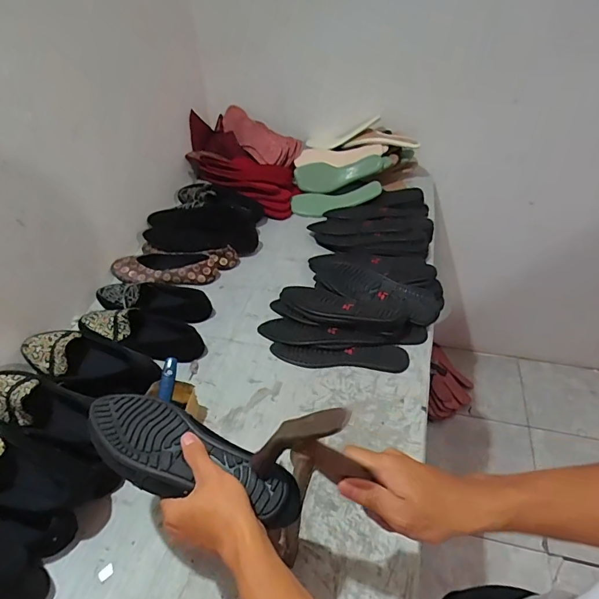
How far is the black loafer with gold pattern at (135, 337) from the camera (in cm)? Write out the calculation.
Endpoints: (81, 316), (205, 352)
Physical size ≈ 23.9 cm
Apparent size = sqrt((205 - 81)^2 + (352 - 316)^2) = 129 px
Focal length ≈ 430 px
Distance = focal length * physical size / apparent size = 430 * 23.9 / 129 = 79.7 cm
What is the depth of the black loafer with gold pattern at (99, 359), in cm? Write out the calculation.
Endpoints: (22, 343), (151, 385)
Physical size ≈ 21.9 cm
Apparent size = sqrt((151 - 22)^2 + (385 - 343)^2) = 136 px
Distance = focal length * physical size / apparent size = 430 * 21.9 / 136 = 69.2 cm
